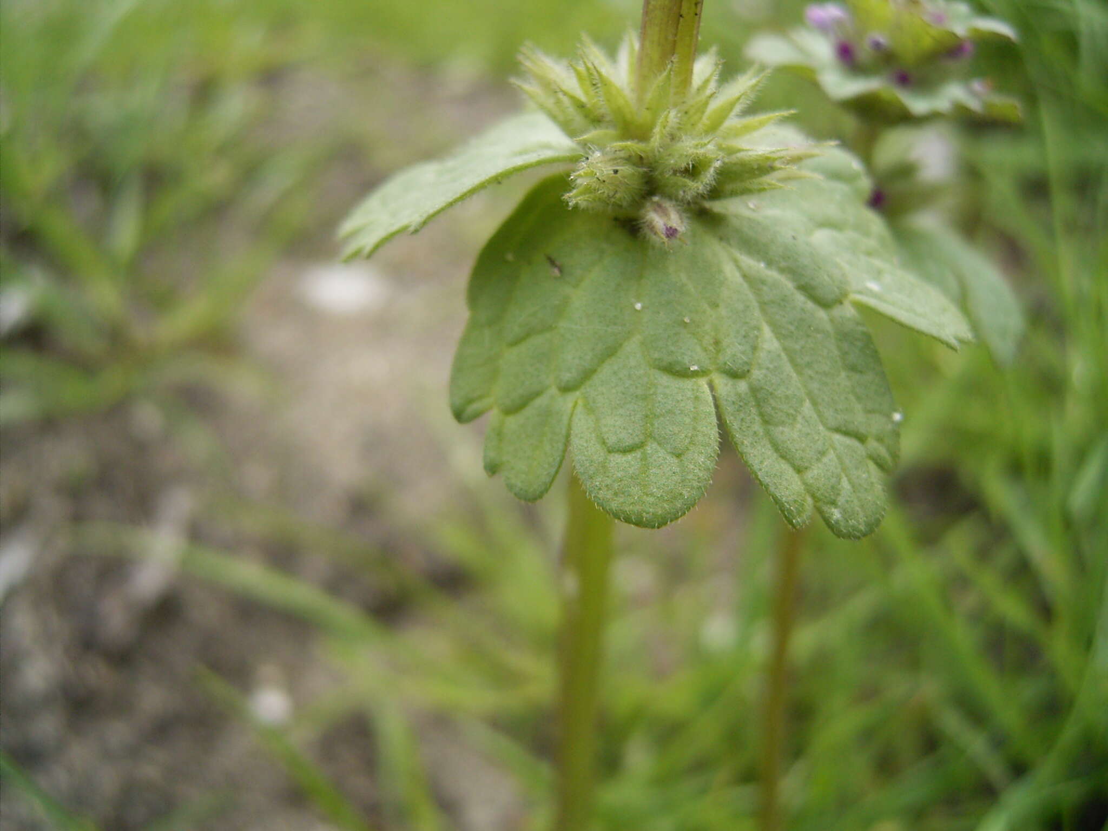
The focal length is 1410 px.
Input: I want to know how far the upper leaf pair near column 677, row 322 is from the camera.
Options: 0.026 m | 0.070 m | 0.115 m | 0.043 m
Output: 0.070 m
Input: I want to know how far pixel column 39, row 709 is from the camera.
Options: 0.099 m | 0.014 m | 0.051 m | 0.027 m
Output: 0.099 m
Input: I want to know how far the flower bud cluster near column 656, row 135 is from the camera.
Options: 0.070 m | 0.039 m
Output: 0.070 m
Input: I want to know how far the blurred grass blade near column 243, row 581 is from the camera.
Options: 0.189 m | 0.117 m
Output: 0.117 m
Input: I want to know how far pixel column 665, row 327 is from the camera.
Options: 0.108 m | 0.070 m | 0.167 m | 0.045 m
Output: 0.070 m
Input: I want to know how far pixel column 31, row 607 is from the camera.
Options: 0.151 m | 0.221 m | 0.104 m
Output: 0.104 m
